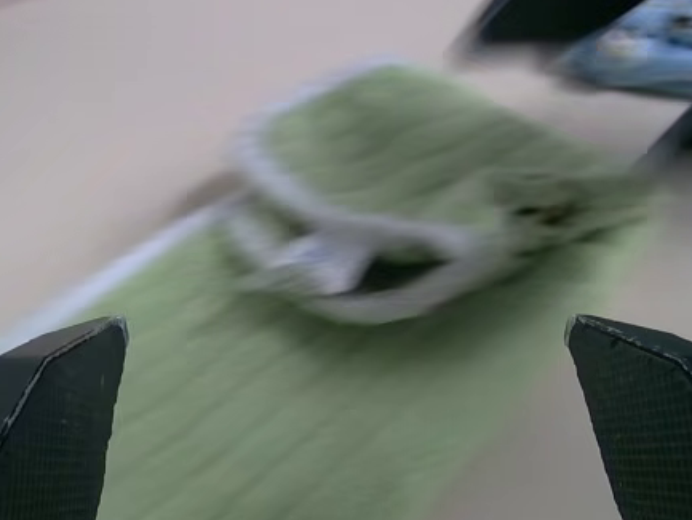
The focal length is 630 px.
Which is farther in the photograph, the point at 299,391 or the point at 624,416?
the point at 299,391

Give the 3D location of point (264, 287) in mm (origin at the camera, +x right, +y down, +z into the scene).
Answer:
(-26, 9, 198)

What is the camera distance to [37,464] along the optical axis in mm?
65

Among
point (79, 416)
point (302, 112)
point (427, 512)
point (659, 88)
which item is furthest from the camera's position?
point (659, 88)

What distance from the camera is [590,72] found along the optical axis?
0.34 metres

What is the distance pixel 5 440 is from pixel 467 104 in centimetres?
22.3

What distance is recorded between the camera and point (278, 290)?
19.5cm

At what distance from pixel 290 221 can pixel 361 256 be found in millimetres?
31

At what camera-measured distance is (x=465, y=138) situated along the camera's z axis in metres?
0.24

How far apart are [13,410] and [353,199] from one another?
0.534 feet

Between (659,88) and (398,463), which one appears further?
(659,88)

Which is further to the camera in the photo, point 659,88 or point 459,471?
point 659,88

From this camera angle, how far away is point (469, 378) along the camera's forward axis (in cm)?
18.1

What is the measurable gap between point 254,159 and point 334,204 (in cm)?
3.4

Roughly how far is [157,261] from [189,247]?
0.49 inches

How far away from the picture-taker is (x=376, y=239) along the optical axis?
0.624 feet

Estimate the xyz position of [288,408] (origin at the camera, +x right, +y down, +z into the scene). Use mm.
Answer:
(-16, 40, 170)

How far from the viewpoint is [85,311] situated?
0.19m

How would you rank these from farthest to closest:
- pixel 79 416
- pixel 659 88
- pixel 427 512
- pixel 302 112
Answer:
1. pixel 659 88
2. pixel 302 112
3. pixel 427 512
4. pixel 79 416

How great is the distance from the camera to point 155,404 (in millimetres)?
166

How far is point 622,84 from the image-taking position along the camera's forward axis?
0.34 metres

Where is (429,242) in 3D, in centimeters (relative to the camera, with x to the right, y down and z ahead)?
(2.4, -0.5, 18.6)

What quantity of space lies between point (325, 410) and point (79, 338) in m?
0.10
